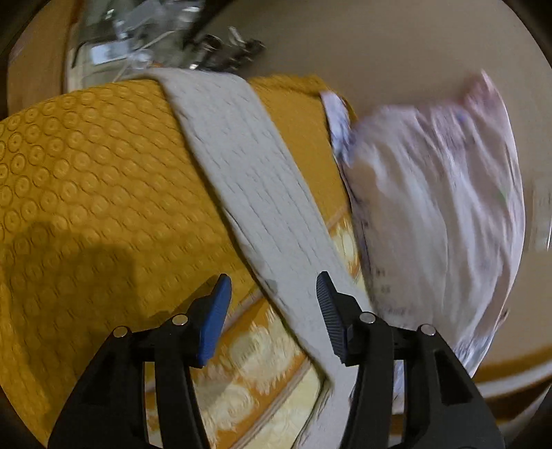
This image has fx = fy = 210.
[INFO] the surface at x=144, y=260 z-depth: 9 centimeters
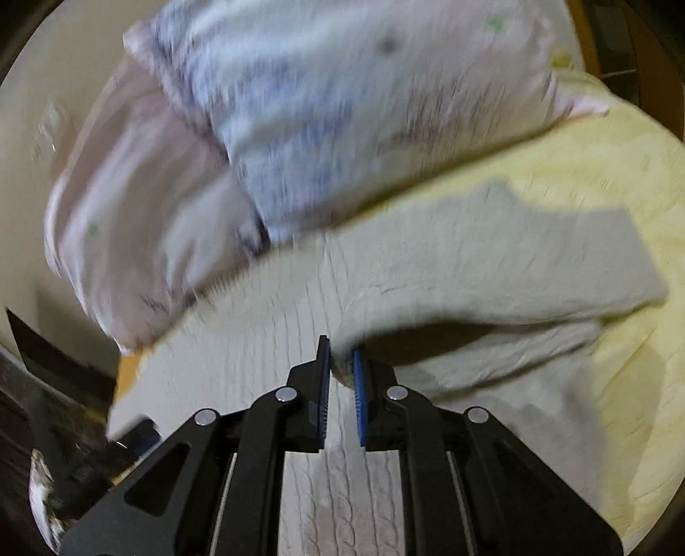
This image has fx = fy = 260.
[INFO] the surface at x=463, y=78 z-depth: 19 centimeters
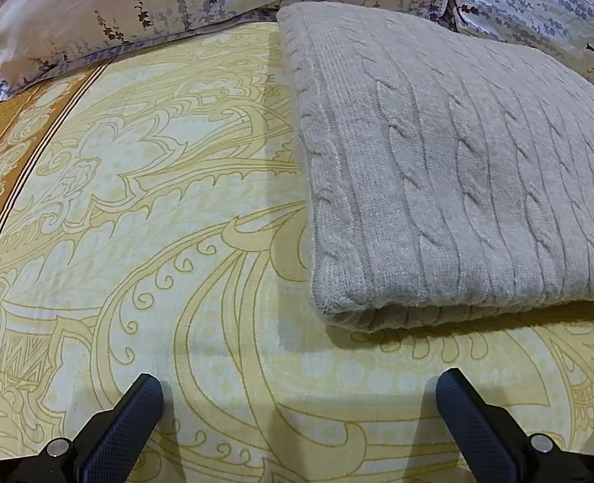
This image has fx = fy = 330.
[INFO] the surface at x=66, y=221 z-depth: 14 centimeters
